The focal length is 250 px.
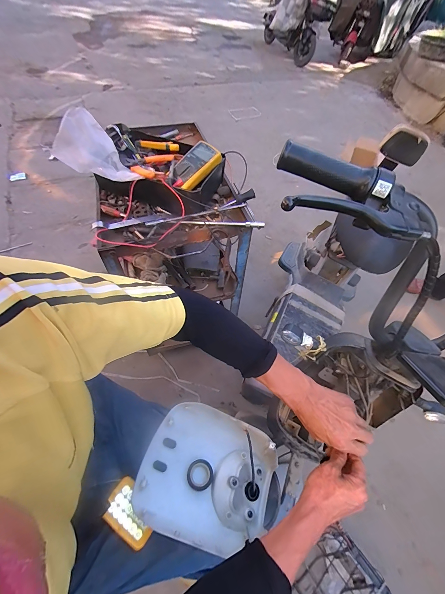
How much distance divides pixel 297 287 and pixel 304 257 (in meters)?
0.285

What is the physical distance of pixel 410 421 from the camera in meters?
1.058

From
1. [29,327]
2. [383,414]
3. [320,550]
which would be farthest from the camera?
[320,550]

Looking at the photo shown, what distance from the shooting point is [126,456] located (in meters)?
0.525

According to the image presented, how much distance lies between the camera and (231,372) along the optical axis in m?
1.116

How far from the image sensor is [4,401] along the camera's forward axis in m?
0.199

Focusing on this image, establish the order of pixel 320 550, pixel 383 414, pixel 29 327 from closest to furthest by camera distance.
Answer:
pixel 29 327 < pixel 383 414 < pixel 320 550

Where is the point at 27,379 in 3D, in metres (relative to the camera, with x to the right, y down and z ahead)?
(-0.167, 0.071, 0.218)

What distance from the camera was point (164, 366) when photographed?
3.870ft

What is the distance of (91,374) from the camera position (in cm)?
32.1

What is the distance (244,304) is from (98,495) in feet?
3.435

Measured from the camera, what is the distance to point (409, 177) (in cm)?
201.8

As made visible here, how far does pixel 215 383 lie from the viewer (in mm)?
1119

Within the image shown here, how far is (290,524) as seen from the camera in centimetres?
36.5

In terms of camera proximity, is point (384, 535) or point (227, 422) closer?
point (227, 422)

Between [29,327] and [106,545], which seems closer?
[29,327]

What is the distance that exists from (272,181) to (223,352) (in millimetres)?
1787

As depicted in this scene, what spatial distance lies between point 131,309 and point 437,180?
2.638 m

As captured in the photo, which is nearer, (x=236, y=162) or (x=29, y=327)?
(x=29, y=327)

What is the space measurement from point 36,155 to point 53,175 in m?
0.242

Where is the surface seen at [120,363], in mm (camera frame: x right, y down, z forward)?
(-456, 298, 1134)

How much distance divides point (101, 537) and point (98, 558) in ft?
0.087

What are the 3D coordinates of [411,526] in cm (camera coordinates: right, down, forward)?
(67.0, 81.2, 89.9)
